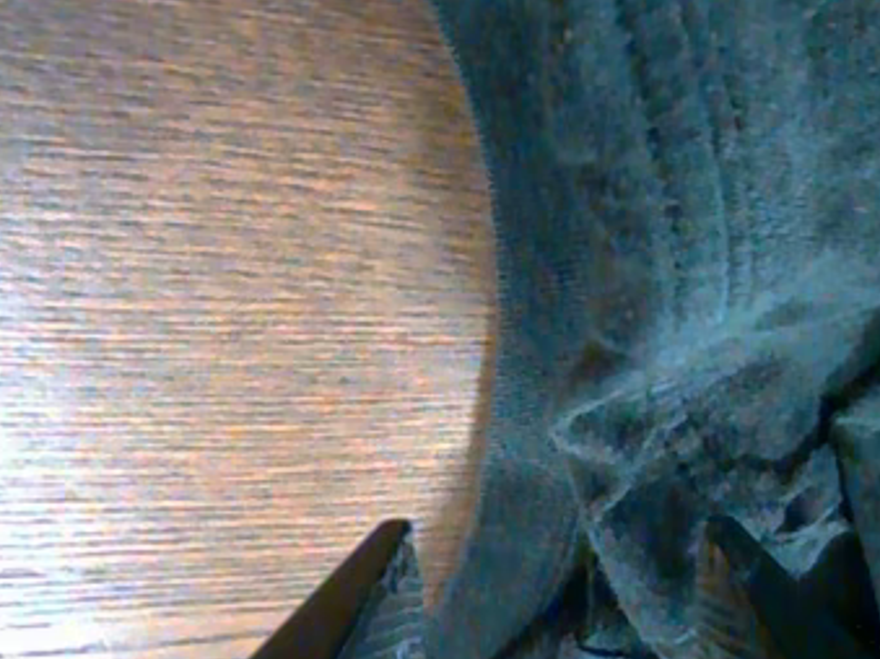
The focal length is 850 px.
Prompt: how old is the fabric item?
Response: Can't tell from a photo.

Prompt: I need to line up with the ribbed hem seen at (658, 133). How far sideways?
Response: 0.012 m right

Prompt: How far forward until the jaws are level with the ribbed hem seen at (658, 133)?
Response: ~0.029 m

Prompt: As viewed from the wrist camera, by how much is the ribbed hem seen at (658, 133) above or below the gripper's line?
Response: 0.041 m up

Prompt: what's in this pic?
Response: A wrist-camera view of a rumpled dark blue-green fabric item on a wood-grain surface, with two gripper fingertips at the bottom edge.

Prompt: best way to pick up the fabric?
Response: Pinch a raised fold, then lift gently.

